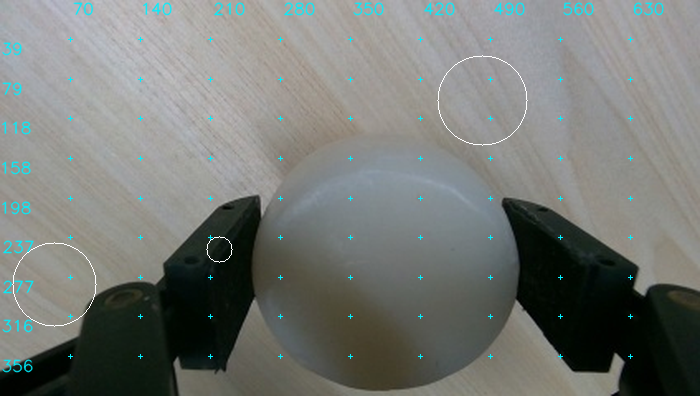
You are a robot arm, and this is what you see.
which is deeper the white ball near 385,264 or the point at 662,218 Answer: the point at 662,218
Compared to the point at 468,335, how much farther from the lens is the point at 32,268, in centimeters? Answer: 6.5 centimeters
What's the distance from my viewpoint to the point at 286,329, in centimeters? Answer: 8.1 centimeters
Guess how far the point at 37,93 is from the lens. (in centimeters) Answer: 12.3 centimeters
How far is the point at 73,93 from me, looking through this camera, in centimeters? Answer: 12.3 centimeters
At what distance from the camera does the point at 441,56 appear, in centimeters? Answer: 12.2 centimeters
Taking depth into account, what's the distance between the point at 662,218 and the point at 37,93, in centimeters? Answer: 23.6 centimeters
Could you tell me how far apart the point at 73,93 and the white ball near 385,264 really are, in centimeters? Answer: 12.5 centimeters
